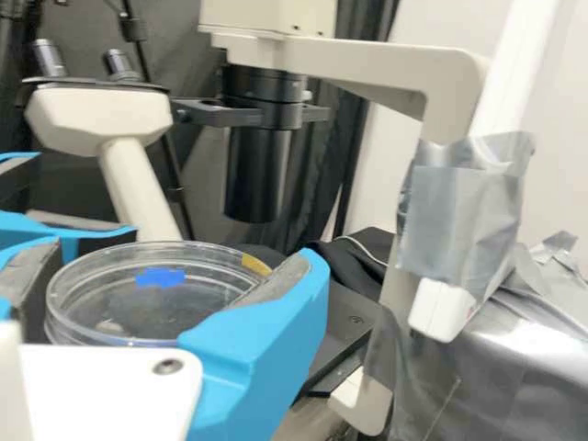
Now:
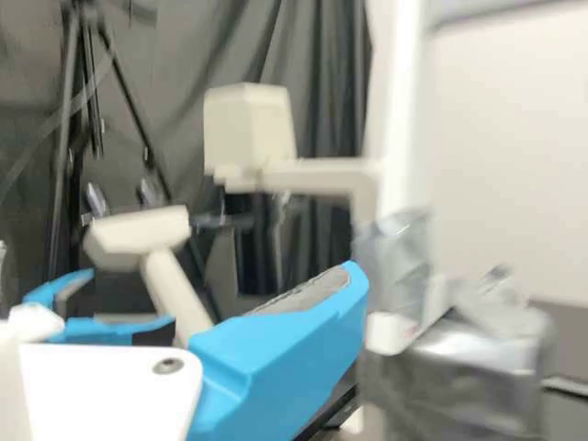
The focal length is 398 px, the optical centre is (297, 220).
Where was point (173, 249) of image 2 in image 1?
[143, 142]
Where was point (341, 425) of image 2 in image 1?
[332, 392]
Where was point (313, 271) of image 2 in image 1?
[297, 195]
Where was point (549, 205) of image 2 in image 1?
[569, 168]
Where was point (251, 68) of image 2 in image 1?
out of view
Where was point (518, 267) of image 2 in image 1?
hidden
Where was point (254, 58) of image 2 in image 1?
out of view
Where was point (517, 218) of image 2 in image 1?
[530, 176]
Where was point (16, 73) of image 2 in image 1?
out of view
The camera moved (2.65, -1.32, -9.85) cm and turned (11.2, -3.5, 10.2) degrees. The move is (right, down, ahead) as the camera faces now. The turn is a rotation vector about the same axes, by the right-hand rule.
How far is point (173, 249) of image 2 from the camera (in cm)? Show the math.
In image 1: (143, 142)
Lens distortion: small
Corrected for the turn = (143, 142) rotated by (-11.2, 3.5, -10.2) degrees = (168, 246)
Disparity in x = 168 - 173 = -5 px, too small to triangulate
Estimated depth ~ 55.8 cm
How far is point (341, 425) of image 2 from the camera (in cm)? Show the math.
In image 1: (332, 392)
Lens distortion: small
Corrected for the turn = (332, 392) rotated by (-11.2, 3.5, -10.2) degrees = (403, 483)
Disparity in x = 403 - 341 = 62 px
Pixels from centre = 403 - 297 = 106 px
Depth = (focal length * move right - pixels from centre * move ahead) / disparity = (398 * 2.65 - 106 * (-9.85)) / 62 = (1054.7 - (-1044.1)) / 62 = 2098.8 / 62 = 33.9 cm
